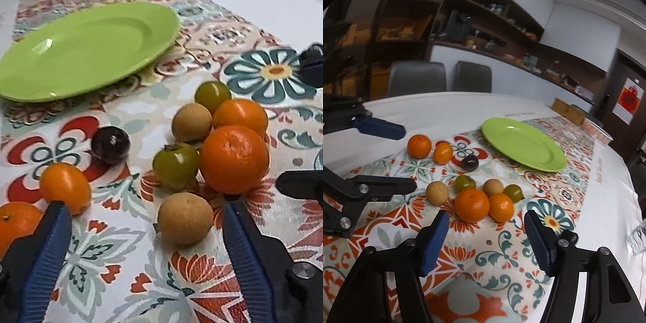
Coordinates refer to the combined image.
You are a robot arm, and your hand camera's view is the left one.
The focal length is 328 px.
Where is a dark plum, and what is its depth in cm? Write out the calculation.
Location: (111, 146)
Edge pixels: (92, 137), (128, 153)
Apparent span = √((128 − 92)² + (153 − 137)²) = 39 px
Actual span ≈ 2.6 cm
Depth = focal length × actual span / apparent span = 328 × 2.6 / 39 = 21.9 cm
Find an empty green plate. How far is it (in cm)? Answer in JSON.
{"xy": [87, 50], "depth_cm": 36.8}
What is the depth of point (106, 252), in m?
0.174
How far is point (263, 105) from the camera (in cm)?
24.1
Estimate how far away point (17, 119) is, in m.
0.298
